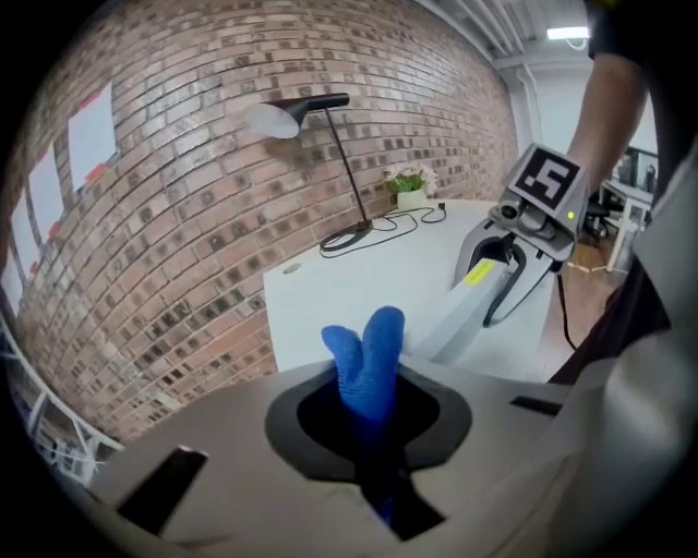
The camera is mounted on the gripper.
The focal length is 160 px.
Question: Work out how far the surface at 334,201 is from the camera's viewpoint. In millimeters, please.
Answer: 556 millimeters.

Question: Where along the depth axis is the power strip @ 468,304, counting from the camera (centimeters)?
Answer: 12.6 centimeters.

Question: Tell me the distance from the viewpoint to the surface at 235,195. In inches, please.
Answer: 14.9 inches.

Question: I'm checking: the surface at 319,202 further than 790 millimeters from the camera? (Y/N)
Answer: N.

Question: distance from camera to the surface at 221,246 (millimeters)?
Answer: 399 millimeters.

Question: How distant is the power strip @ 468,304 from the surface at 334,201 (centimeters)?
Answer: 55.0 centimeters.

